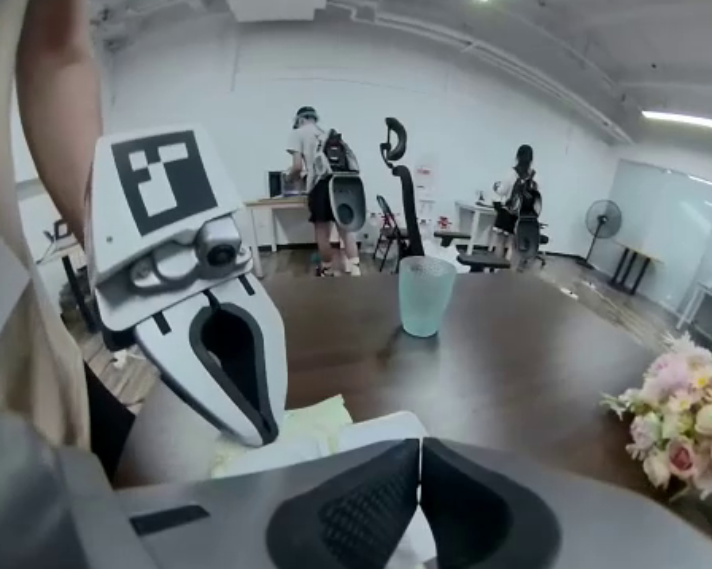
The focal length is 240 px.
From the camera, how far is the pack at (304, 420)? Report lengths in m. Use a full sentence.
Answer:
The image puts the pack at (304, 420) at a depth of 0.16 m.
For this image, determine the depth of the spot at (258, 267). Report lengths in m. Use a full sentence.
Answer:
Seen from the camera, the spot at (258, 267) lies at a depth of 2.64 m.
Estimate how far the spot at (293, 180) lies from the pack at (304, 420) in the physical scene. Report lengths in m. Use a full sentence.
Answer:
From the pack at (304, 420) to the spot at (293, 180) it is 2.74 m.
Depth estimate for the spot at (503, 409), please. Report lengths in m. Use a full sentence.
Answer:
Measured from the camera, the spot at (503, 409) is 0.20 m away.
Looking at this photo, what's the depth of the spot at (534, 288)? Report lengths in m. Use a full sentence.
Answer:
Seen from the camera, the spot at (534, 288) lies at a depth of 0.49 m.
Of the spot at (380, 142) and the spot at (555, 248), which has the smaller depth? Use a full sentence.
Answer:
Of the spot at (380, 142) and the spot at (555, 248), the lower depth value goes to the spot at (380, 142).
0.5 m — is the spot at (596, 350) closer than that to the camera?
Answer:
Yes
